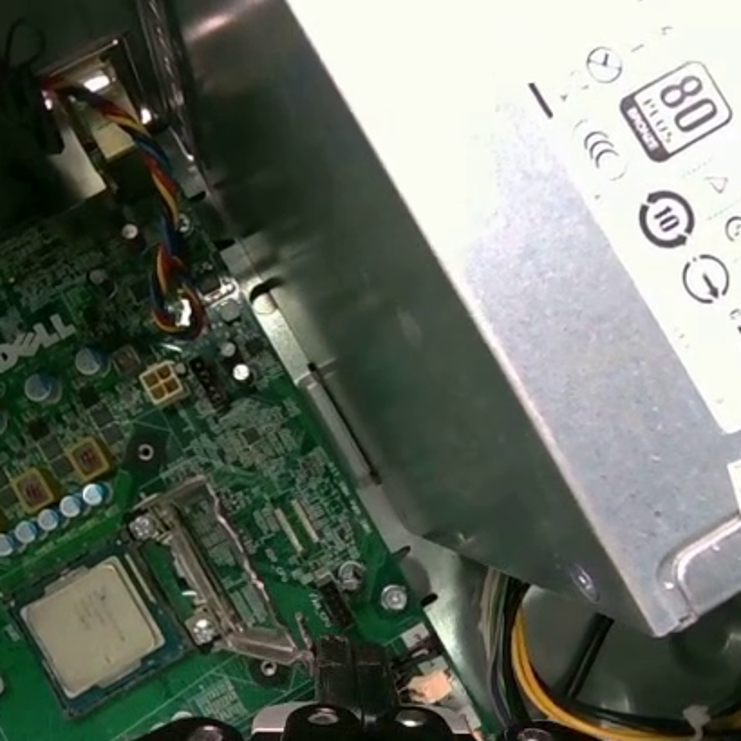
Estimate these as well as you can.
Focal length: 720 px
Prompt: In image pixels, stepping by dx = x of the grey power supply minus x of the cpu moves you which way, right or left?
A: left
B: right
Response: B

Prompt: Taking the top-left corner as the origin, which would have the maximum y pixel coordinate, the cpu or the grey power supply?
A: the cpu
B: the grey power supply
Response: A

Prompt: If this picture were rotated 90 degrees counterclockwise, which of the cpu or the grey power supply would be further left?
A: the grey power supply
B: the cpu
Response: A

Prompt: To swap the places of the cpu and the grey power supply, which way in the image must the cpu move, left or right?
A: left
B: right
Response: B

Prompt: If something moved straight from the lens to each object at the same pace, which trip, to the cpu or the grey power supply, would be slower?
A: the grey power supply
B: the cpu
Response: B

